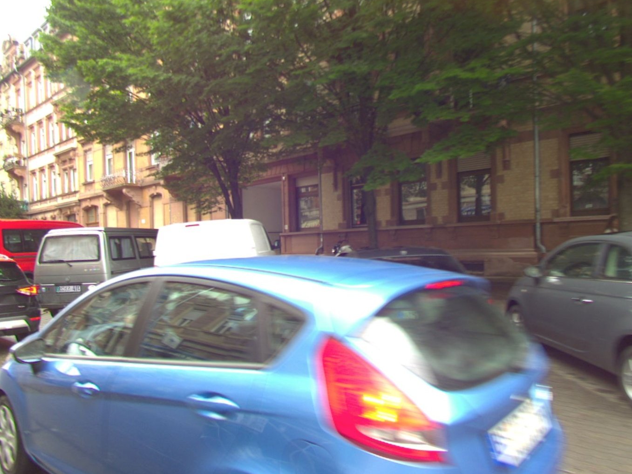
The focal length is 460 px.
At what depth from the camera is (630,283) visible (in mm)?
4221

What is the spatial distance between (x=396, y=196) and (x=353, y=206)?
2.05m

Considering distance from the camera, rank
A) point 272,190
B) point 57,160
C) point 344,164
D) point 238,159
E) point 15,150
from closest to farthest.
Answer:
1. point 238,159
2. point 344,164
3. point 272,190
4. point 57,160
5. point 15,150

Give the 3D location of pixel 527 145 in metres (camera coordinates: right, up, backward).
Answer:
(5.63, 2.37, -12.67)

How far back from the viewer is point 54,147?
1315 inches

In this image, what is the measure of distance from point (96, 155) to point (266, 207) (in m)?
14.3

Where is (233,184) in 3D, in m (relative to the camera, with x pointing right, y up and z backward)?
(-2.67, 1.64, -14.97)

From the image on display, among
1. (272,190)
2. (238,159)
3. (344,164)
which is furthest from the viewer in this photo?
(272,190)

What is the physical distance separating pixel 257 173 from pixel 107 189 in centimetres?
1304

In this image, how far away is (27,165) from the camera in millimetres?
37486

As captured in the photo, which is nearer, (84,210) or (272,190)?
(272,190)

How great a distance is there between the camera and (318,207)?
17.6 m

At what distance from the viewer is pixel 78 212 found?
1225 inches

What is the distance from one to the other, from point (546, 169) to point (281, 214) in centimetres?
1291

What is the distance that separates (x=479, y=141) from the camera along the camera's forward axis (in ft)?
26.9

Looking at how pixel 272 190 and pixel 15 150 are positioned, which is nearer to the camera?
pixel 272 190

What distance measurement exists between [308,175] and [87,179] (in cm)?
1981

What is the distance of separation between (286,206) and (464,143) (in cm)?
1084

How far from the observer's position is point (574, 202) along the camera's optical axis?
12.4 metres

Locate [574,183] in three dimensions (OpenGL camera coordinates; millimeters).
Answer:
(6680, 1331, -12355)

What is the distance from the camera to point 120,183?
2746 centimetres

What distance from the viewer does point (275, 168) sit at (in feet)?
61.8

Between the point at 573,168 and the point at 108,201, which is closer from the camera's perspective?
the point at 573,168
